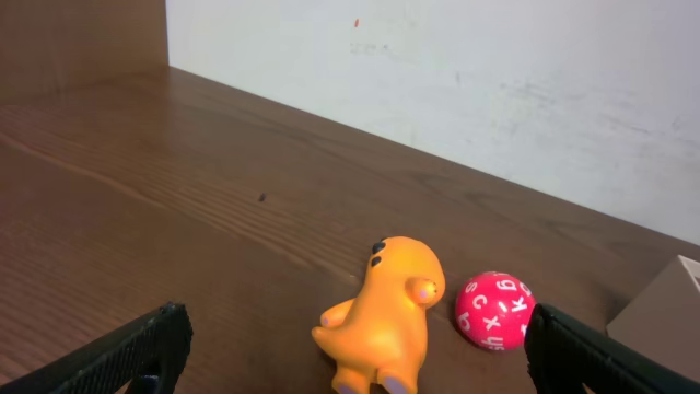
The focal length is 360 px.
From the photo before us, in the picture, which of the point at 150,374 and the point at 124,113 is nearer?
the point at 150,374

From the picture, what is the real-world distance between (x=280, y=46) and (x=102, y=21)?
0.266 metres

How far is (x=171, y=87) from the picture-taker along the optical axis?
609mm

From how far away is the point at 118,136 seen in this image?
0.451 m

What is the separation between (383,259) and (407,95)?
1.212 feet

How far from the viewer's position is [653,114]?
488 millimetres

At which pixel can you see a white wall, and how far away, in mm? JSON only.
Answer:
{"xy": [492, 77], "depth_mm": 526}

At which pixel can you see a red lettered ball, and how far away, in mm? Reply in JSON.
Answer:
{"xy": [494, 312], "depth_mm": 279}

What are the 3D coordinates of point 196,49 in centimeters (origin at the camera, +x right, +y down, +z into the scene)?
(-29.0, -27.3, 65.0)

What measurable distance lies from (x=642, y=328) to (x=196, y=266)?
0.388 meters

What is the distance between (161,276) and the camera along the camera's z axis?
0.292m

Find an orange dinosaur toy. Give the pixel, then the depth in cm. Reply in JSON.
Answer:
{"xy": [388, 319], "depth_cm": 22.9}

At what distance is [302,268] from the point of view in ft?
1.098

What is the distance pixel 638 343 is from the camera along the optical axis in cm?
30.2

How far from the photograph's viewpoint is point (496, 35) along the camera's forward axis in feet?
1.636

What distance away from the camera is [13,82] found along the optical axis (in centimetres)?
45.5

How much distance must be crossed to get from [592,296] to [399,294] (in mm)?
283

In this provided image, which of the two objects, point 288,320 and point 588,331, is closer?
point 588,331

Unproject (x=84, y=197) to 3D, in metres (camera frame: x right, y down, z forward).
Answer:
(-0.266, -0.001, 0.348)

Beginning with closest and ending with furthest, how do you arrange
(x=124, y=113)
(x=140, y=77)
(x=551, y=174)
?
(x=124, y=113) < (x=551, y=174) < (x=140, y=77)
